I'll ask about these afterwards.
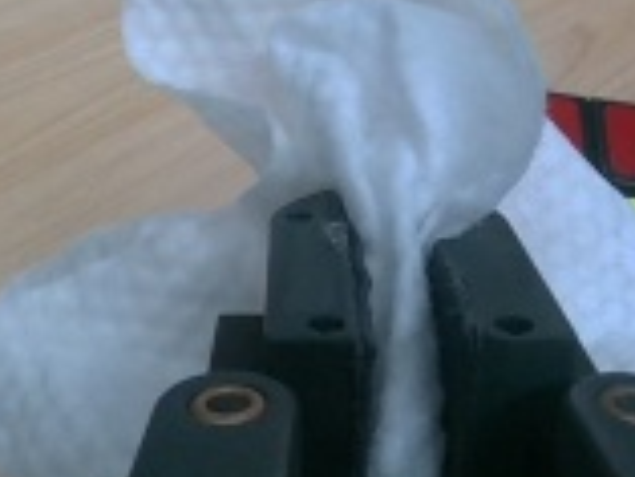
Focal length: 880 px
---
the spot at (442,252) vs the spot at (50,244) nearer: the spot at (442,252)
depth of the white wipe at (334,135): 102 mm
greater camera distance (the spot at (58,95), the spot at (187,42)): the spot at (58,95)
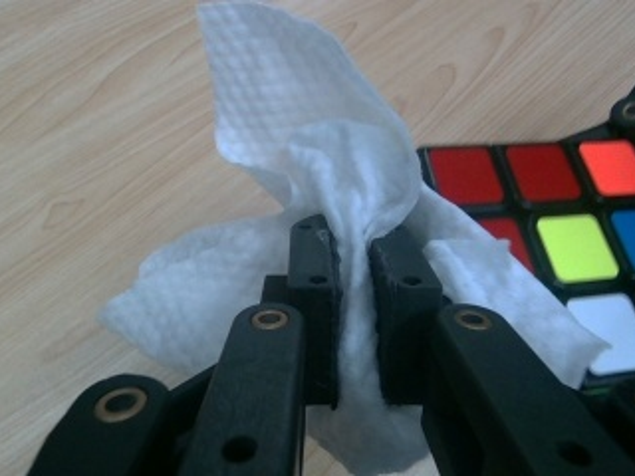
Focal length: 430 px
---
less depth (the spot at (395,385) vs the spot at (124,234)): the spot at (395,385)
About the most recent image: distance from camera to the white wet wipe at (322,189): 99 mm
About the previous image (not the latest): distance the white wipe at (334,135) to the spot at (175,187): 132 mm
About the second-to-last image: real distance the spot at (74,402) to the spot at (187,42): 53 mm
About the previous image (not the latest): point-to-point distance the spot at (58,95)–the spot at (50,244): 48 mm
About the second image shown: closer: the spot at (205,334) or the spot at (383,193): the spot at (383,193)
